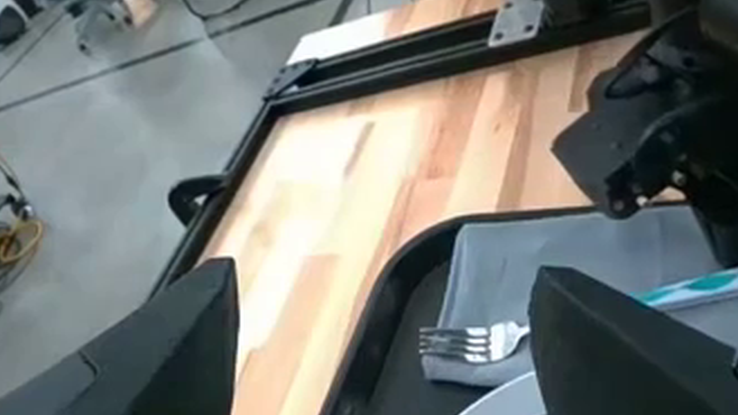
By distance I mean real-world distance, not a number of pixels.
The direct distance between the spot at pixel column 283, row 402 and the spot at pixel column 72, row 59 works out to 484 cm.
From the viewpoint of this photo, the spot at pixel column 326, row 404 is 50 cm away.
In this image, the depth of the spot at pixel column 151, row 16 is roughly 460 cm.
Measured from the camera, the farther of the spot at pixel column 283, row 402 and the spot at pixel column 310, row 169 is the spot at pixel column 310, row 169.
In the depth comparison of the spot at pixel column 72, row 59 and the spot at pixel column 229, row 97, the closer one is the spot at pixel column 229, row 97.
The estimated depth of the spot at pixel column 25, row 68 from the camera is 500 cm.
